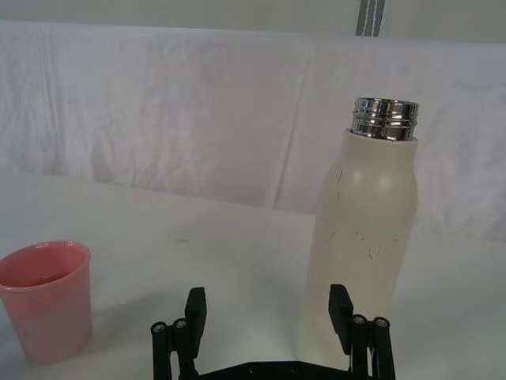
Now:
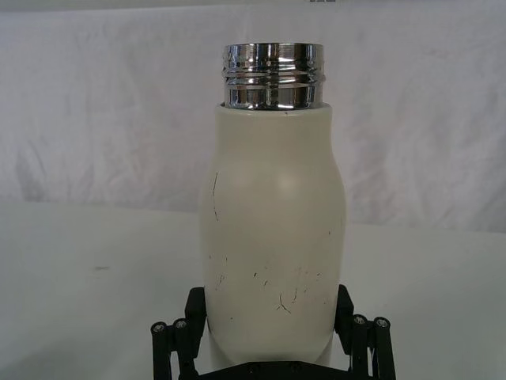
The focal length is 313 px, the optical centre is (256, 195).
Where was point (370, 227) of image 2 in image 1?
hidden
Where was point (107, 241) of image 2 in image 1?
[178, 222]
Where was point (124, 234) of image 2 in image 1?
[190, 218]
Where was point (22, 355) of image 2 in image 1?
[139, 296]
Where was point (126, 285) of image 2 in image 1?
[202, 256]
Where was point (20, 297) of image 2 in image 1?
[123, 257]
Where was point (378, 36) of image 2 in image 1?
[419, 70]
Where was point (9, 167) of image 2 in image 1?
[85, 153]
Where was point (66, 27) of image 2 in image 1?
[153, 41]
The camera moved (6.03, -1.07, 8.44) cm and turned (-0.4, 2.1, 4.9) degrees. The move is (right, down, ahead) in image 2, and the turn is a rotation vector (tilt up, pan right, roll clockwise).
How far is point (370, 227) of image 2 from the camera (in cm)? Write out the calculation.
In image 1: hidden, so can't triangulate
Estimated depth ≈ 46.0 cm
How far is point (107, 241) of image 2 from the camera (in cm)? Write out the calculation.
In image 1: (178, 222)
Lens distortion: small
Without the rotation = (178, 222) rotated by (0.4, -2.1, -4.9) degrees = (168, 227)
Parallax in x = 168 − 107 = 61 px
Pixels from centre = 168 − 256 = -88 px
Depth = (focal length × move right − pixels from centre × move ahead) ÷ parallax = (313 × 6.03 − (-88) × 8.44) ÷ 61 = (1887.39 − (-742.72)) ÷ 61 = 2630.11 ÷ 61 = 43.1 cm
